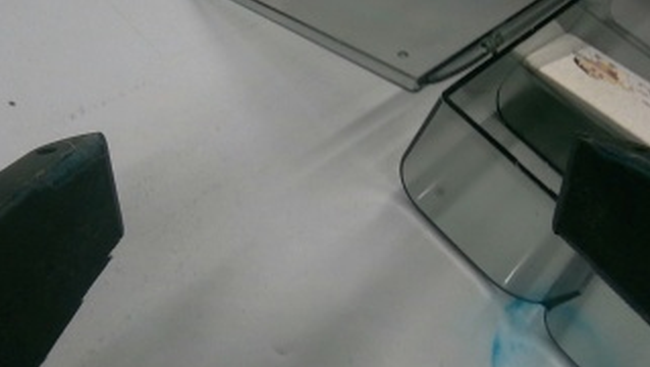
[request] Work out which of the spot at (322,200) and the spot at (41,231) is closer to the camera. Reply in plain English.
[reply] Closer: the spot at (41,231)
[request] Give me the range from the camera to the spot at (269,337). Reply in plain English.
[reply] It's roughly 12.0 cm from the lens.
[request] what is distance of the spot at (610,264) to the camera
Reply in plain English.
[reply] 7.4 cm or so.
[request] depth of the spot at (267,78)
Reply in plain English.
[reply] Depth: 16.4 cm.
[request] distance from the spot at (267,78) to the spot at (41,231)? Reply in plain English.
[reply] Roughly 11.4 cm.
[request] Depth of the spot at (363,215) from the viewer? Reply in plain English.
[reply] 14.5 cm or so.
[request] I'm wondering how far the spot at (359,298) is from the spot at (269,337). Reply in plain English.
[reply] They're about 2.8 cm apart.
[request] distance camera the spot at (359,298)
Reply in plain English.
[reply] The depth is 13.1 cm.
